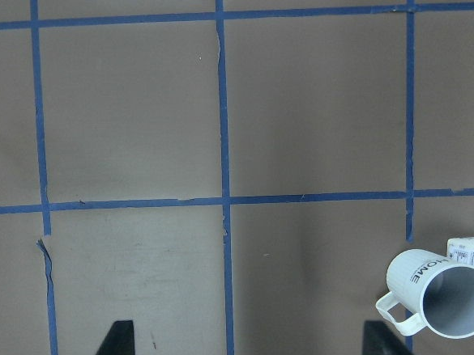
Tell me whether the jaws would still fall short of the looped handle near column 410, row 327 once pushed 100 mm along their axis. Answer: yep
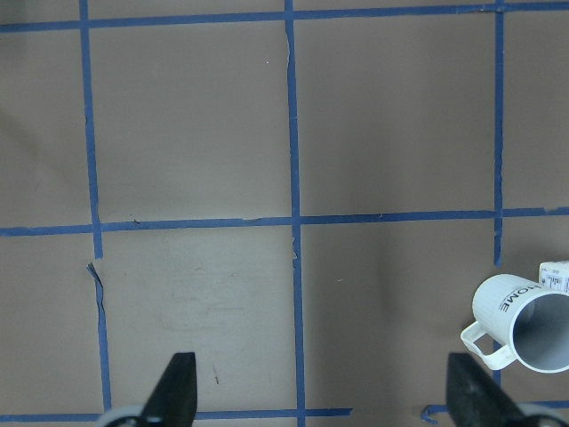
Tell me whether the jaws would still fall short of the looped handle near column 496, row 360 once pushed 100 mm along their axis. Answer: yep
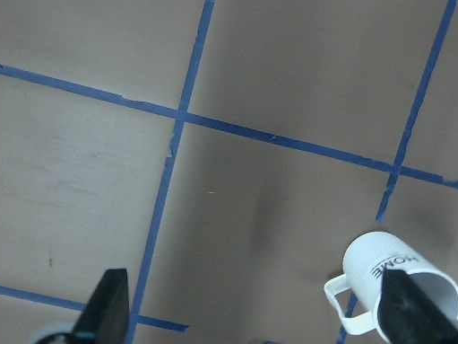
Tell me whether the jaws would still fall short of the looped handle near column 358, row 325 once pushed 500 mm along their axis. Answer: nope
